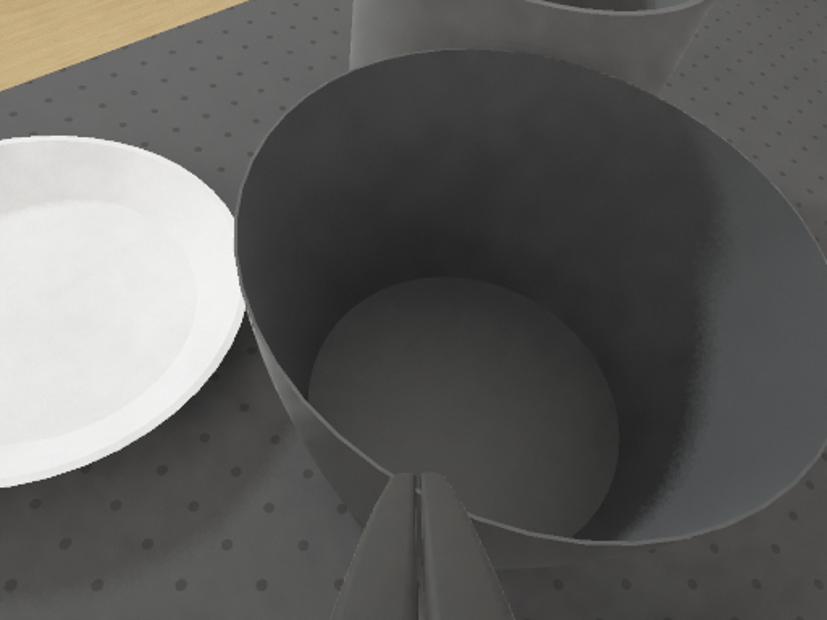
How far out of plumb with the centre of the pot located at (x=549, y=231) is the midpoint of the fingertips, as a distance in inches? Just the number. 4
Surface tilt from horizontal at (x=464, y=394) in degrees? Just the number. 0
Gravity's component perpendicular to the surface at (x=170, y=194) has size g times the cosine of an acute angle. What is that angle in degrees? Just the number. 40
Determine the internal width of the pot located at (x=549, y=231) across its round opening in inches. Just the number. 8
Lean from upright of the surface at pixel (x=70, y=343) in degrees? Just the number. 90
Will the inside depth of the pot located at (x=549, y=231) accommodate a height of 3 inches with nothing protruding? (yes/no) yes
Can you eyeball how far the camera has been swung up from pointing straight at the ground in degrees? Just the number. 36
